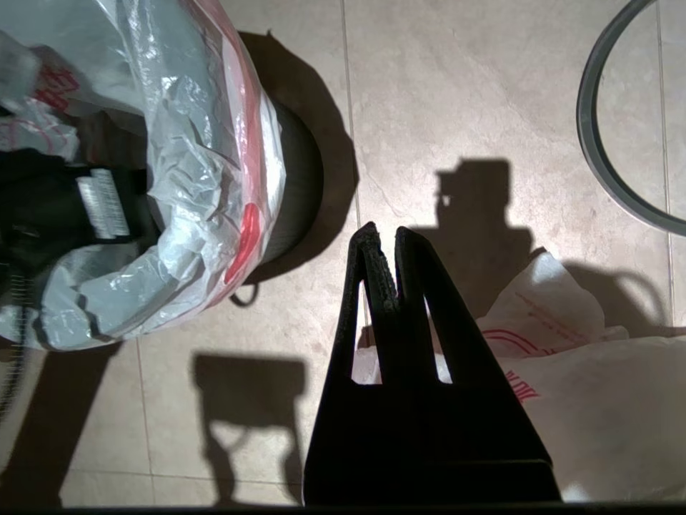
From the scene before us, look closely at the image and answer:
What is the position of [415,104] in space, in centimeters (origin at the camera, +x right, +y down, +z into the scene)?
(7.5, -16.0, 47.3)

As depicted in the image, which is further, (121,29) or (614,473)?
(614,473)

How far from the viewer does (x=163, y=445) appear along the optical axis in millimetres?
587

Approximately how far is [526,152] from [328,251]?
230 mm

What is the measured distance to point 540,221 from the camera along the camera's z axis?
44.9 centimetres

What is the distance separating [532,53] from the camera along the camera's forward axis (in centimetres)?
44.0

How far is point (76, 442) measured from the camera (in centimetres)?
62.9

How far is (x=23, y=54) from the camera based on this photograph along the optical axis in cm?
29.1

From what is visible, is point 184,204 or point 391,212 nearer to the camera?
point 184,204

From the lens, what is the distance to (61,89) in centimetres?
31.3

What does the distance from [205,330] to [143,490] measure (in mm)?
242

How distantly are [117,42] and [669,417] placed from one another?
0.482 metres

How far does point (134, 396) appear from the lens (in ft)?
1.947

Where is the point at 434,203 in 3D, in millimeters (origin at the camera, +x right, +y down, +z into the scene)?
(95, -57, 476)

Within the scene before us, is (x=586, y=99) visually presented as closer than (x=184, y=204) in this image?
No

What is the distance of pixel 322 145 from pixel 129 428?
1.446 ft

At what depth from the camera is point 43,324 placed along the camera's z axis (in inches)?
11.32
